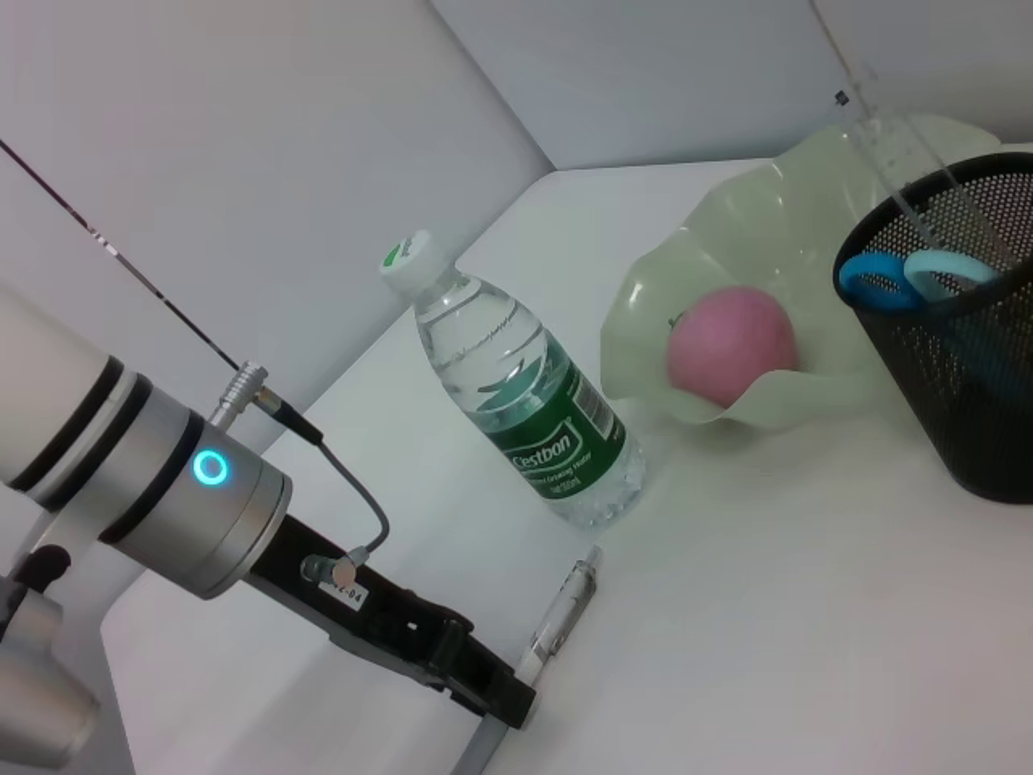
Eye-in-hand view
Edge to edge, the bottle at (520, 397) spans 59 mm.
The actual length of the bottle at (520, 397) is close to 180 mm.
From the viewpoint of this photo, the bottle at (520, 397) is 472 mm away.
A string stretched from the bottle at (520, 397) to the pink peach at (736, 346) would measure 108 mm.
